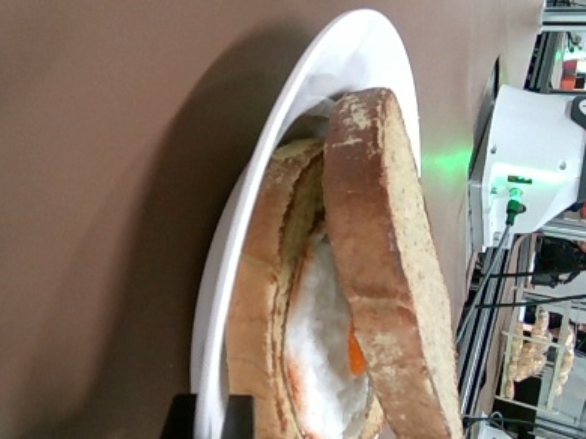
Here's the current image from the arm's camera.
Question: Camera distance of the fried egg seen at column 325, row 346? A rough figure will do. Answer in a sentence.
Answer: The fried egg seen at column 325, row 346 sits about 8 inches away.

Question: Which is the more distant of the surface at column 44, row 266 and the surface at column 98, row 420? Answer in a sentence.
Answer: It would be the surface at column 98, row 420.

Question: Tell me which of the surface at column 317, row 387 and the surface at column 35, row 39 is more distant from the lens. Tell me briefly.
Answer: Probably the surface at column 317, row 387.

